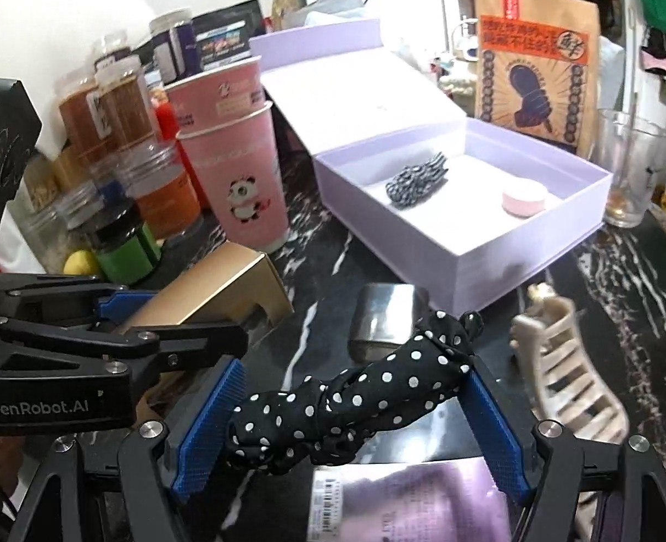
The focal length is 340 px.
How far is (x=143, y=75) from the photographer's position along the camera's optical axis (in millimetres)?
296

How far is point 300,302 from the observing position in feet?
0.860

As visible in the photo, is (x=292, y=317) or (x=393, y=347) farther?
(x=292, y=317)

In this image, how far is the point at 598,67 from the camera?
23.6 centimetres

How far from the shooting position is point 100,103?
286mm

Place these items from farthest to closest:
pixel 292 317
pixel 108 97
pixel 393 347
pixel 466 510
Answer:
pixel 108 97, pixel 292 317, pixel 393 347, pixel 466 510

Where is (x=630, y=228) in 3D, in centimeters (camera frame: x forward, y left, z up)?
(25.0, -30.9, 4.3)

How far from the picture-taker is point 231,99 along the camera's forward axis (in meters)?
0.221

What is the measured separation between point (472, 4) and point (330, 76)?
369.2 cm

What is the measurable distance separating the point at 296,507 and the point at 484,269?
17.7cm

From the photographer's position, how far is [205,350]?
12.3cm

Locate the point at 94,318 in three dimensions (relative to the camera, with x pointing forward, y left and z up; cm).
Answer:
(14.1, 12.2, -2.4)

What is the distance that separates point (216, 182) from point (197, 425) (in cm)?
22.5

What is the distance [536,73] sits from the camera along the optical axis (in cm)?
29.1

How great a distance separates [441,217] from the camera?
12.31 inches

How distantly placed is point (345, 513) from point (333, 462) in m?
0.054

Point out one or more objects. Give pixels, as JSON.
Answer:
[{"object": "black polka-dot fabric hair tie", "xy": [358, 398]}, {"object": "marble table", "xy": [660, 332]}]

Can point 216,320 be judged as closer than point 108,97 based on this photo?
Yes
